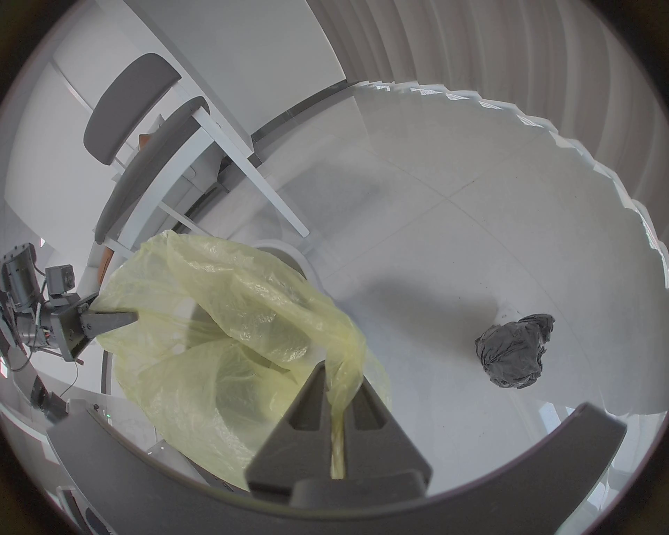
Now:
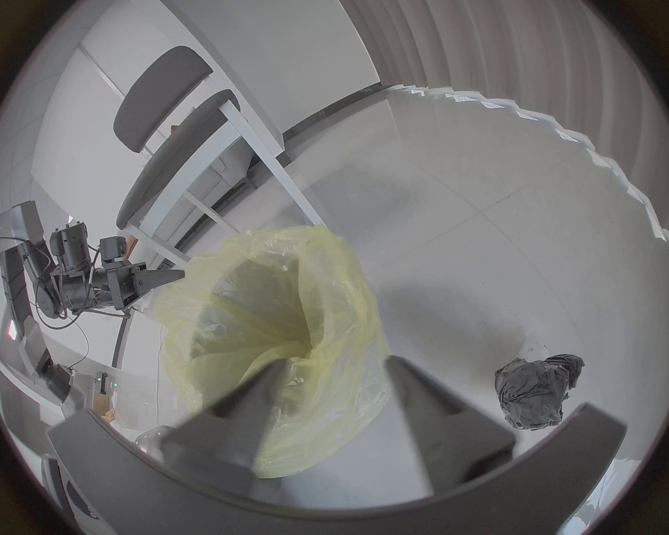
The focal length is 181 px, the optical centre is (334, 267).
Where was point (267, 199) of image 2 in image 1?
[241, 203]
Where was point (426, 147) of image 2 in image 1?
[392, 141]
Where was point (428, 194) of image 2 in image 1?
[396, 185]
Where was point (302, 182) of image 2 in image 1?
[274, 182]
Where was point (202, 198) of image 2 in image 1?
[175, 206]
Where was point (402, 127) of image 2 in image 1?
[369, 123]
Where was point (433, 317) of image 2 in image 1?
[410, 298]
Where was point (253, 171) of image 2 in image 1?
[223, 175]
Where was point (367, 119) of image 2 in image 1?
[334, 116]
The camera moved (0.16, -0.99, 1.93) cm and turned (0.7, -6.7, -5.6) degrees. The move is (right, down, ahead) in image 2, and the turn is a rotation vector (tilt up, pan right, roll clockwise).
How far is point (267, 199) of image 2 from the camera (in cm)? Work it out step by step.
Same point in image 1: (241, 203)
Lens distortion: too large to triangulate
Depth by eye ~ 94.1 cm
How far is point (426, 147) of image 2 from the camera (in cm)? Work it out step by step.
Same point in image 1: (392, 141)
Lens distortion: too large to triangulate
Depth by eye ~ 56.3 cm
